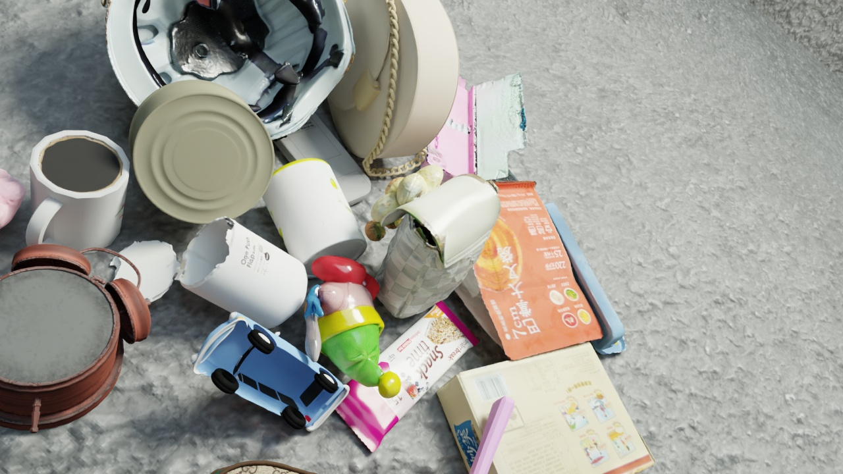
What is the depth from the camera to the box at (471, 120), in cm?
89.9
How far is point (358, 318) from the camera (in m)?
0.536
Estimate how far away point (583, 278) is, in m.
0.795
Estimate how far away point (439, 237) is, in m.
0.594
